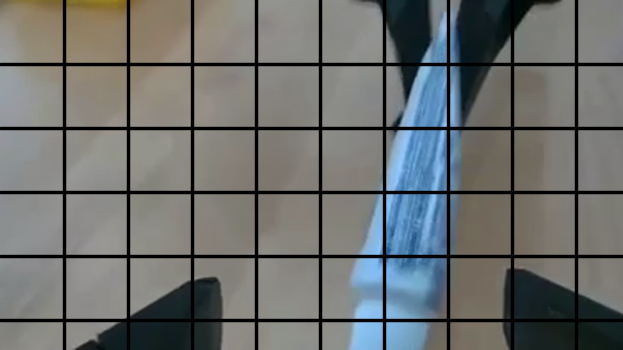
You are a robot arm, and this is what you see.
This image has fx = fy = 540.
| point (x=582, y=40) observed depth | 10 in |
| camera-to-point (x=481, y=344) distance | 6 in |
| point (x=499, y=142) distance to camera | 9 in |
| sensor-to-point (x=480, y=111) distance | 9 in |
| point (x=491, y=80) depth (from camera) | 10 in |
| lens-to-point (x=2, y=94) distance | 11 in |
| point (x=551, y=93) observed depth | 9 in |
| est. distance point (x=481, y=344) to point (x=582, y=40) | 7 in |
